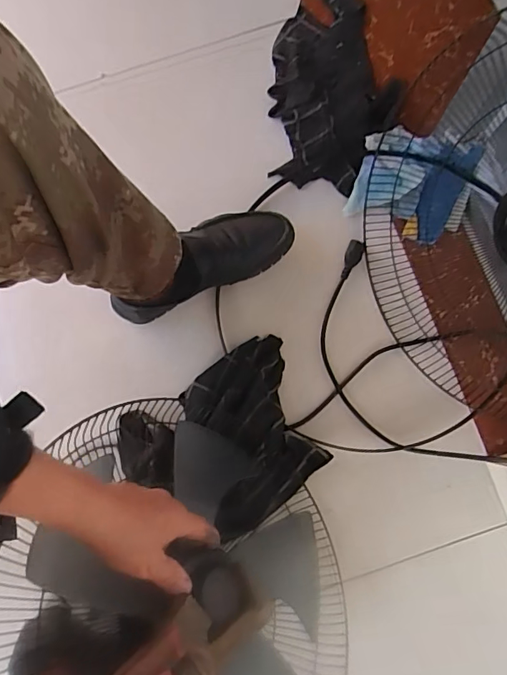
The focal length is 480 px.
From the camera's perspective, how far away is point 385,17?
2.500 ft

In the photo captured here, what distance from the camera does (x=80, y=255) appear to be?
1.198 feet

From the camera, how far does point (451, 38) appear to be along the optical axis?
767 mm

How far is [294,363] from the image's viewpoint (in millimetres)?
659

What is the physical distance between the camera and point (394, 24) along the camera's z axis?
2.485 ft

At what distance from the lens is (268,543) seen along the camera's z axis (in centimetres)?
53.7

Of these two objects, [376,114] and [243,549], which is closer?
[243,549]

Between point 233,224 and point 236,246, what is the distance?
0.03m

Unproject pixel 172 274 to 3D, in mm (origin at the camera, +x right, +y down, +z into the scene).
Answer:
(-93, -71, 541)

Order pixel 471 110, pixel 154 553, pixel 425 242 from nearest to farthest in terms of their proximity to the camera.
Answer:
pixel 154 553
pixel 471 110
pixel 425 242

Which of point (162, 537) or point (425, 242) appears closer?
point (162, 537)

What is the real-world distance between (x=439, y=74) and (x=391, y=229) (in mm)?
290

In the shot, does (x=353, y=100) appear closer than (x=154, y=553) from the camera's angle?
No

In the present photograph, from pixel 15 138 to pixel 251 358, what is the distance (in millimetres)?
427

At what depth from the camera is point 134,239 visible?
0.45m

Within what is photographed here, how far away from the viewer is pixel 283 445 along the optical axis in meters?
0.62

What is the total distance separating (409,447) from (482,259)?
0.29 m

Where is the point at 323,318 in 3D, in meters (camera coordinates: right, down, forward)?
(0.098, -0.027, 0.670)

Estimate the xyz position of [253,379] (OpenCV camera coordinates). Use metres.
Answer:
(0.000, 0.055, 0.615)

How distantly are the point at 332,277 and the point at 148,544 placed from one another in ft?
1.42

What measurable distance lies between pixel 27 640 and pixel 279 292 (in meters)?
0.52

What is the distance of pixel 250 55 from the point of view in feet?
2.57

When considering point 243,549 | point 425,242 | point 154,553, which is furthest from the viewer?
point 425,242
